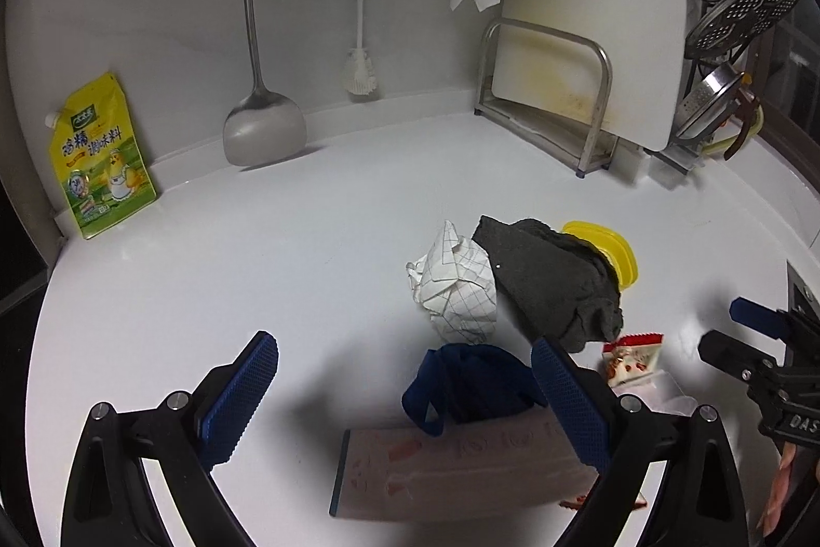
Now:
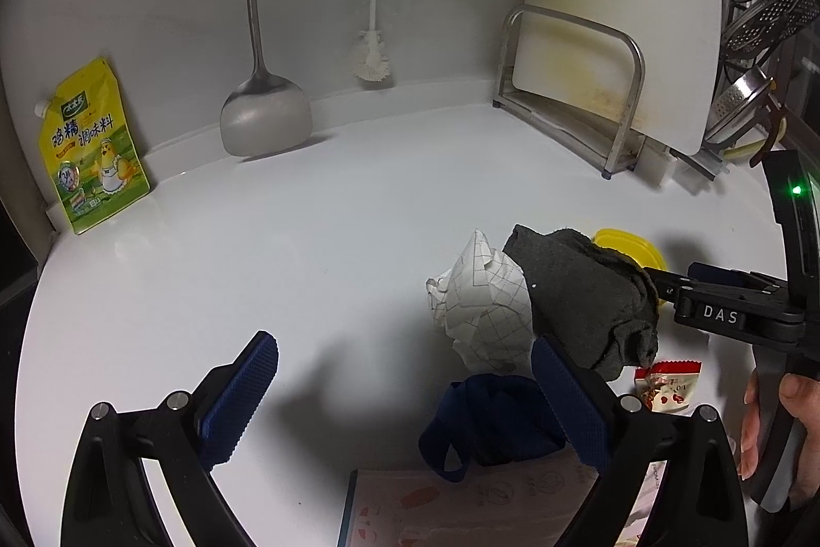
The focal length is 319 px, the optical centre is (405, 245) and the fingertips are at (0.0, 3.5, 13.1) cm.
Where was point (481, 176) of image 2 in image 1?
[460, 178]
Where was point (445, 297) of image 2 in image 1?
[422, 278]
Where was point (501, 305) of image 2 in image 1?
[469, 281]
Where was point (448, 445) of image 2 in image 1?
[428, 403]
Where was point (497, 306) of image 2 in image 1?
[465, 282]
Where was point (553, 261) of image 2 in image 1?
[514, 245]
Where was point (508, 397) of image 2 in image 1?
[480, 361]
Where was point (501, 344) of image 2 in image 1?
[470, 315]
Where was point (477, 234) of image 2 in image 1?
[446, 223]
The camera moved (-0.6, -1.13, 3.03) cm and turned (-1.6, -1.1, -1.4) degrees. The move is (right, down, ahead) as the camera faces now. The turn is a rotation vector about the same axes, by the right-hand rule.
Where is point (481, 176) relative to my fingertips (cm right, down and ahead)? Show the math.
In image 1: (460, 178)
Lens distortion: small
With the camera's turn undone = (460, 178) rotated by (1.6, 1.1, 1.4) degrees = (468, 170)
Disparity in x = 468 - 481 = -13 px
Pixels from centre = 468 - 405 = 63 px
Depth = (focal length × move right - pixels from centre × move ahead) / disparity = (319 × (-0.6) - 63 × 3.03) / (-13) = (-191.4 - 190.89) / (-13) = -382.29 / (-13) = 29.4 cm
Right of the camera ≈ 7.3 cm
Down from the camera ≈ -6.6 cm
Offset = (right, down, depth) - fingertips = (7.3, -6.6, 29.4) - (0.0, 3.5, 13.1) = (7.3, -10.1, 16.3) cm
Would closing now pinch that exact spot? no
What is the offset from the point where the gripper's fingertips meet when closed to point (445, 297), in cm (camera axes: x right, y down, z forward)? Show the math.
In image 1: (422, 278)
Lens distortion: small
With the camera's turn undone = (422, 278) rotated by (1.6, 1.1, 1.4) degrees = (427, 270)
Disparity in y = 270 - 297 = -27 px
Pixels from centre = 270 - 245 = 25 px
Depth = (focal length × move down - pixels from centre × move ahead) / disparity = (319 × (-1.13) - 25 × 3.03) / (-27) = (-360.47 - 75.75) / (-27) = -436.22 / (-27) = 16.2 cm
Right of the camera = (x - centre x) × depth / focal length = (445 - 405) × 16.2 / 319 = 2.0 cm
Down from the camera = (y - centre y) × depth / focal length = (297 - 245) × 16.2 / 319 = 2.6 cm
Offset = (right, down, depth) - fingertips = (2.0, 2.6, 16.2) - (0.0, 3.5, 13.1) = (2.0, -0.9, 3.1) cm
Would closing now pinch that exact spot? no
